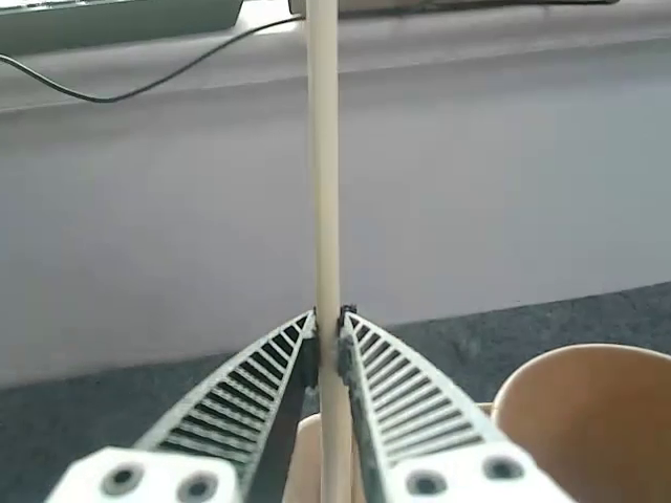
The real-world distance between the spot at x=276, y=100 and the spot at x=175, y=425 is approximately 26.4 cm.
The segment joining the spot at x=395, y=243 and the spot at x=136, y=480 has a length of 33.7 cm.
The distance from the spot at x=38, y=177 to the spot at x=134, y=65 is 12.2 cm.
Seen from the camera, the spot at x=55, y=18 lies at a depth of 25.5 cm.
